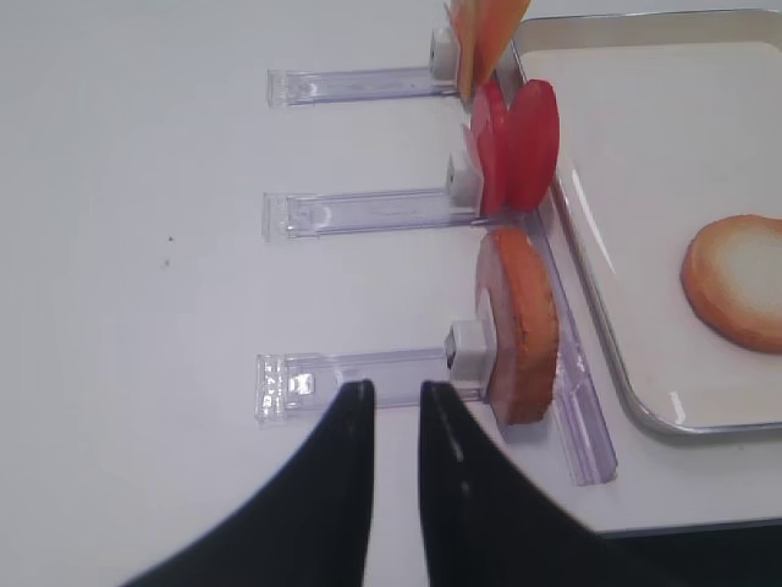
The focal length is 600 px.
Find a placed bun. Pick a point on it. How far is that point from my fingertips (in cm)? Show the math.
Where the fingertips would meet: pixel (397, 404), depth ≈ 12.1 cm
Placed bun: pixel (741, 280), depth ≈ 34.5 cm
Forward = object depth - fingertip depth = 34.5 - 12.1 = 22.4 cm
Right of the fingertips ≈ 19.8 cm
Down from the fingertips ≈ -2.0 cm
Distance = sqrt(forward^2 + right^2 + down^2) = sqrt(22.4^2 + 19.8^2 + (-2.0)^2) = 30.0 cm
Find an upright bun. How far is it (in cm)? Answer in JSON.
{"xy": [518, 323], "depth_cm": 25.5}
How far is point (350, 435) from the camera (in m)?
0.093
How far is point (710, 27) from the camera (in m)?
0.466
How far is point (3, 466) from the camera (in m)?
0.314
